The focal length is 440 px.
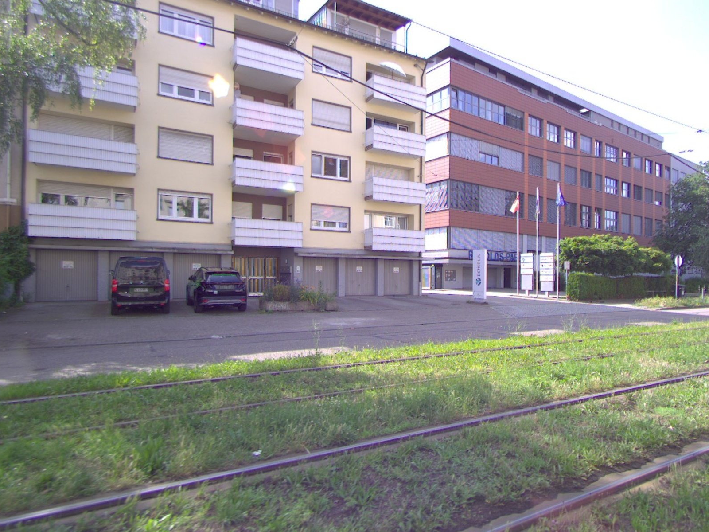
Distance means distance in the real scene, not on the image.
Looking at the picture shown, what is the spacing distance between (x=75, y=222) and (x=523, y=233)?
41.2 m

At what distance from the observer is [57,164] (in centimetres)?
1902

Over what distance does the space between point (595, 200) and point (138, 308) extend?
56.0 m

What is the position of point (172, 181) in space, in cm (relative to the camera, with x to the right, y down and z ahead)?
(-862, -384, 2111)

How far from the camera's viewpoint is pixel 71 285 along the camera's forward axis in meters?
19.4

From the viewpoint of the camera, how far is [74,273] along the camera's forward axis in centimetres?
1954

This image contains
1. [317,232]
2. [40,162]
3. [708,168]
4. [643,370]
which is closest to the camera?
[643,370]

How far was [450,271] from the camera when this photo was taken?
1657 inches

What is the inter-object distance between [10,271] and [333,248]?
14.3 metres

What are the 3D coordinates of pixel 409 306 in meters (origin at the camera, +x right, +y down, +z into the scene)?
(2.46, 1.75, 19.37)

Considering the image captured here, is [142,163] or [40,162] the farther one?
[142,163]

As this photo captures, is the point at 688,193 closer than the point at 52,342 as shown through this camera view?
No

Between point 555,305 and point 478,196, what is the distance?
23260mm

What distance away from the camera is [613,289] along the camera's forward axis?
90.8ft

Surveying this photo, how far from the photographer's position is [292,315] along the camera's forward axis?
15630 millimetres

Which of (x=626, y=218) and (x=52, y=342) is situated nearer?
(x=52, y=342)

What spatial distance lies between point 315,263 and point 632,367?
64.0ft

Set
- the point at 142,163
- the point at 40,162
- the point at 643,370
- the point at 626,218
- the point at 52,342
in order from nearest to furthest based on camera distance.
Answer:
the point at 643,370 < the point at 52,342 < the point at 40,162 < the point at 142,163 < the point at 626,218

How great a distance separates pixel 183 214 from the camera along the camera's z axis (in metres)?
21.4

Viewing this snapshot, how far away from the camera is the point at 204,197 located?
26.1 meters

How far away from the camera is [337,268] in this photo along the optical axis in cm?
2511

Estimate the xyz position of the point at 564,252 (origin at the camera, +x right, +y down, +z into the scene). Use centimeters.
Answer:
(1390, -88, 2833)

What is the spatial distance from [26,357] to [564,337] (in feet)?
37.6
